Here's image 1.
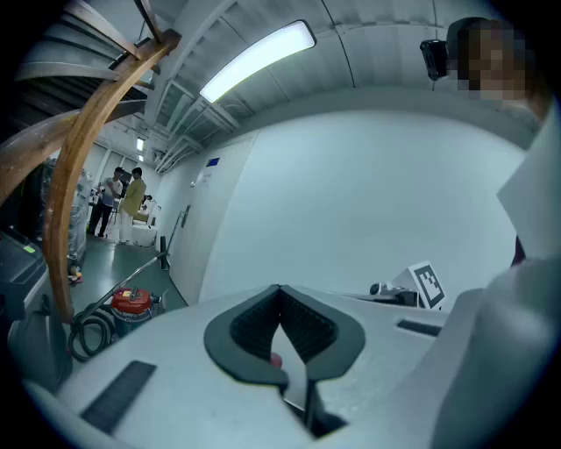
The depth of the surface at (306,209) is 30.4 inches.
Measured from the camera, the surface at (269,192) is 37.7 inches away.
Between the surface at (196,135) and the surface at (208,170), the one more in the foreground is the surface at (208,170).
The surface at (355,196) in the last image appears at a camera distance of 25.3 inches.
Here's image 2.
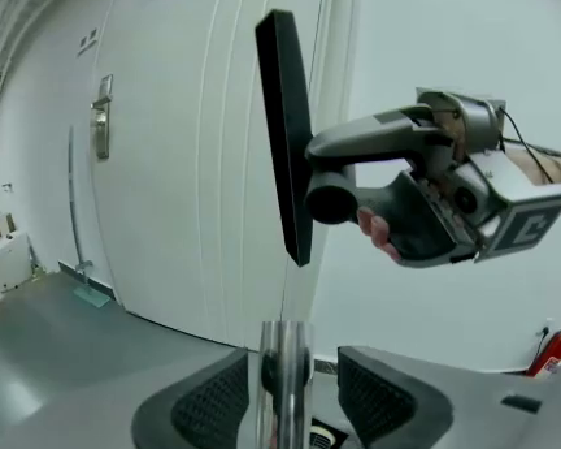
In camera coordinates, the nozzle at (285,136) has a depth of 6.5 inches.
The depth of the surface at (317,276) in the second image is 23.5 inches.
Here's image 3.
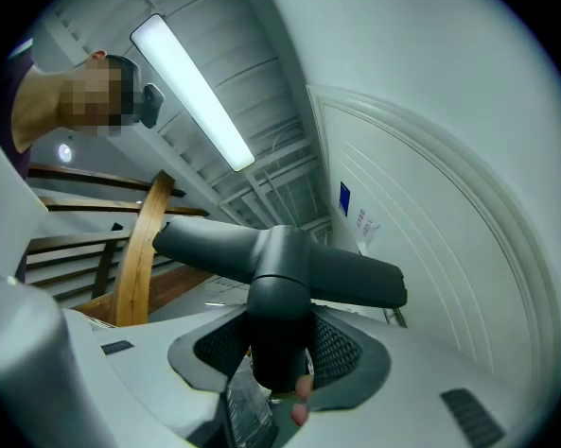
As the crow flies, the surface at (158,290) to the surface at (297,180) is 67.6 inches.
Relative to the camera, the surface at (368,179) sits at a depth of 24.4 inches.
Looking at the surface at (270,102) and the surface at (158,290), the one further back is the surface at (270,102).
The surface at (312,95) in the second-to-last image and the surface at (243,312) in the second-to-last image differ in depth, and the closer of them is the surface at (312,95) in the second-to-last image.
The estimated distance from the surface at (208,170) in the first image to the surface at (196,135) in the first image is 48.0 inches.
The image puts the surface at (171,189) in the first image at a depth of 112.2 inches.
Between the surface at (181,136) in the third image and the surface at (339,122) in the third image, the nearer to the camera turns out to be the surface at (339,122) in the third image.
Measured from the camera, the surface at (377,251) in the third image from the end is 20.9 inches away.
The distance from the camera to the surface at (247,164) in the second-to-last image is 22.4 inches.
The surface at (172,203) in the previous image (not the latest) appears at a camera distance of 25.8 inches.
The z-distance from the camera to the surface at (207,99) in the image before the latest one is 21.4 inches.
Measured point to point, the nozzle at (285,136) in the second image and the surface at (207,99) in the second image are 21.0 inches apart.
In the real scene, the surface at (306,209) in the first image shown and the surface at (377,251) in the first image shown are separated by 17.3 inches, point to point.
